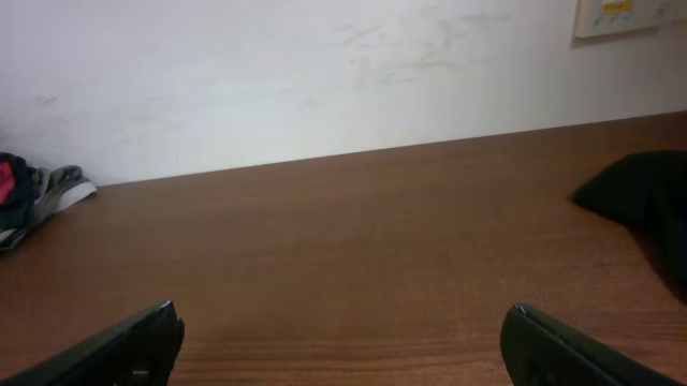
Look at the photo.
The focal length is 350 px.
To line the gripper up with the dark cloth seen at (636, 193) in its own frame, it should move 0.320m right and 0.086m down.
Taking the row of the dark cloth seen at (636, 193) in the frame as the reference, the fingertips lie below it.
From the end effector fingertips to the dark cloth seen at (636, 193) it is 0.428m.
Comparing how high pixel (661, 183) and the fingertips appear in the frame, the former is higher.
